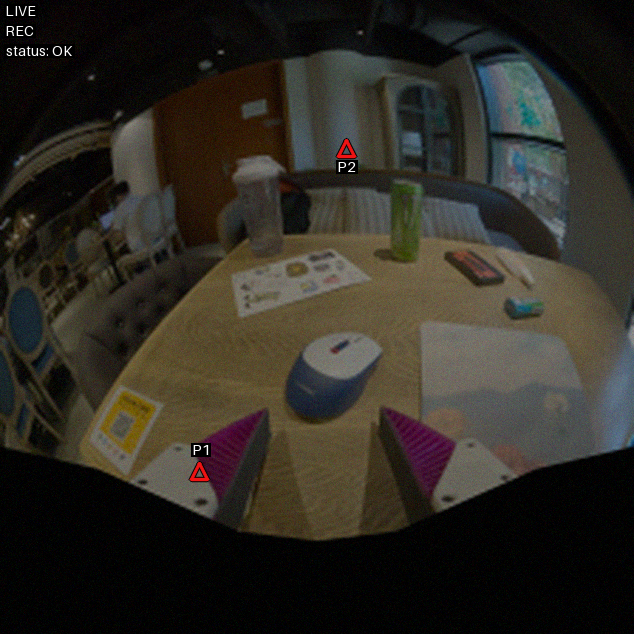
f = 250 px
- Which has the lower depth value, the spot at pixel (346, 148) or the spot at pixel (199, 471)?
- the spot at pixel (199, 471)
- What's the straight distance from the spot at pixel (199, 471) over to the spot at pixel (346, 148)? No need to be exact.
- 118 inches
